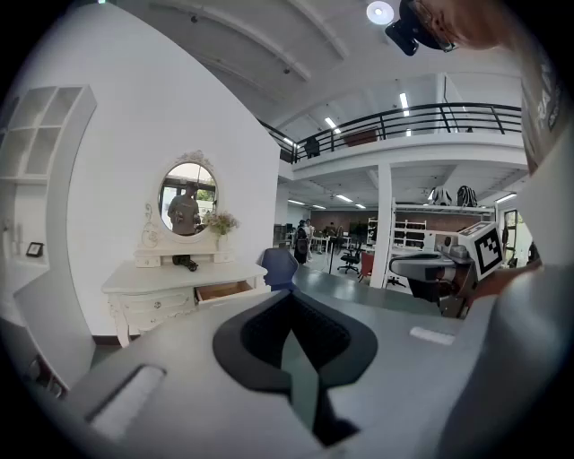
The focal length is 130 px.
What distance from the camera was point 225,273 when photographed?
775mm

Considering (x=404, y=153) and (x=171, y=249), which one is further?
(x=404, y=153)

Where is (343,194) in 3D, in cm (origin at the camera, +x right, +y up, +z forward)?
(221.7, 133.6, 511.7)

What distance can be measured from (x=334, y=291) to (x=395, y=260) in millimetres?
2325

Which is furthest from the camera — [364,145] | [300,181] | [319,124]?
[319,124]

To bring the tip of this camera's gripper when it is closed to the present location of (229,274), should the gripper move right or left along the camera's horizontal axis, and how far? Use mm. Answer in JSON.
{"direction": "left", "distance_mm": 372}

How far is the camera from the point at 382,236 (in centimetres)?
215.5

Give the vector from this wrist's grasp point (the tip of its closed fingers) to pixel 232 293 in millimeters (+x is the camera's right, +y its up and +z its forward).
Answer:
(-375, -384, 698)

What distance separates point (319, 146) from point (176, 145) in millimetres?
3566

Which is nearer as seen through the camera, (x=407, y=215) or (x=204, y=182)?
(x=204, y=182)

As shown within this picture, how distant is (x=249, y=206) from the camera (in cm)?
126.1

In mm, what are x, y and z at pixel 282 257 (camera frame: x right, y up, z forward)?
(-67, -323, 1419)

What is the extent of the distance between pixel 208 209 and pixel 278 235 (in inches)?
115.58

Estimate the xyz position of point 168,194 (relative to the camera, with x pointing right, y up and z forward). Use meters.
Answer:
(-0.853, 0.231, 0.765)

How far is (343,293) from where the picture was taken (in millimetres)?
2079

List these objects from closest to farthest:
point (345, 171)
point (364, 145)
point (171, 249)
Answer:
point (171, 249)
point (364, 145)
point (345, 171)

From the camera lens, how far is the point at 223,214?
0.942 metres

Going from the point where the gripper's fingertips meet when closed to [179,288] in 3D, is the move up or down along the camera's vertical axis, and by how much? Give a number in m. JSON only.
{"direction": "down", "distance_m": 0.252}

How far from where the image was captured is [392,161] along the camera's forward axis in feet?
6.461

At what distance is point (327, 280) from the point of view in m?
2.724

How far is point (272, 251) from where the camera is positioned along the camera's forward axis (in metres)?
1.413

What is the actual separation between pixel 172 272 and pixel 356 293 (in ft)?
8.147

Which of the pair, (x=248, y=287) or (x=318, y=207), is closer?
(x=248, y=287)

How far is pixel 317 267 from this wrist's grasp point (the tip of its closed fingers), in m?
3.871

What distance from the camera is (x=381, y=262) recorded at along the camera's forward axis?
84.44 inches

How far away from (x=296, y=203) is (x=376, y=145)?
3.335 metres

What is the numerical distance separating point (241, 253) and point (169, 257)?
0.619 metres
